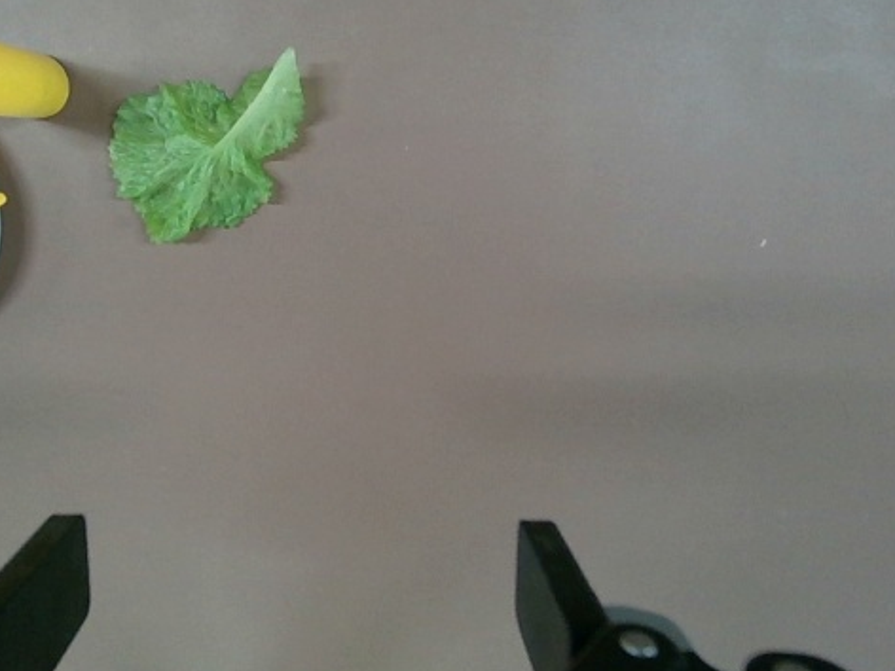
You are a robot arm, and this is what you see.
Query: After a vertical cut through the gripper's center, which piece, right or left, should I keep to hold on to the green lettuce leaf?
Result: Left
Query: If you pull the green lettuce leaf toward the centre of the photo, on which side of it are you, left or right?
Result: Right
